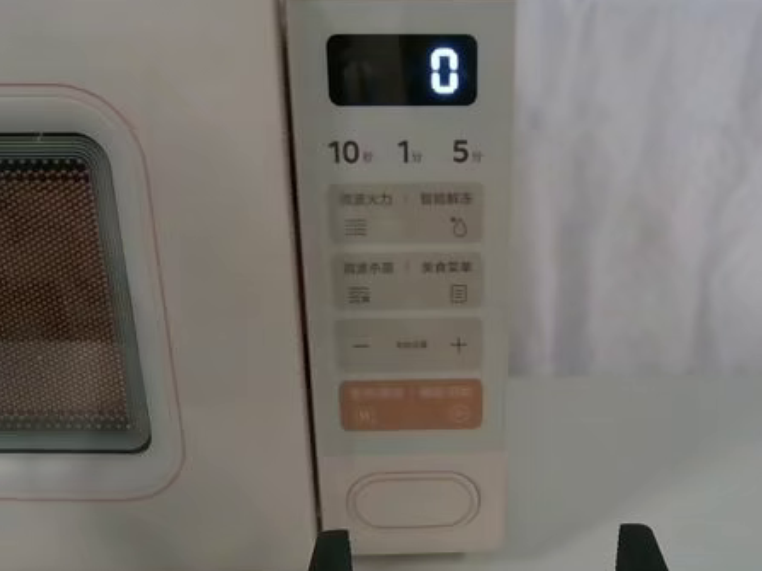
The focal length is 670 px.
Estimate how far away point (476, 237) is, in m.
0.26
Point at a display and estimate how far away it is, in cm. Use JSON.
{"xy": [375, 69], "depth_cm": 23.4}
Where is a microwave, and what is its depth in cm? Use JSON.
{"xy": [208, 188], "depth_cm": 24.7}
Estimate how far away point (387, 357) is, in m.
0.27
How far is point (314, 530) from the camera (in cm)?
29.8
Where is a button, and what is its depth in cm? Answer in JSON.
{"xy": [382, 500], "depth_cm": 29.2}
